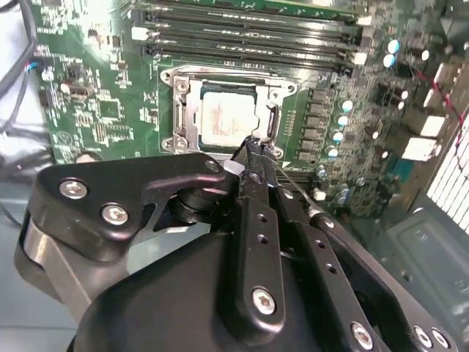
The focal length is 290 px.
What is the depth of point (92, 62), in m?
0.209
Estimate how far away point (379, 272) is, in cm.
9.8
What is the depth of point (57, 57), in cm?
20.6
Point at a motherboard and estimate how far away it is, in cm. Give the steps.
Pixel: (165, 77)
Endpoints: (43, 108), (442, 108)
Size in pixels = 442 - 43 = 399 px
True size ≈ 30.4 cm
Depth = focal length · true size / size in pixels = 290 · 30.4 / 399 = 22.1 cm
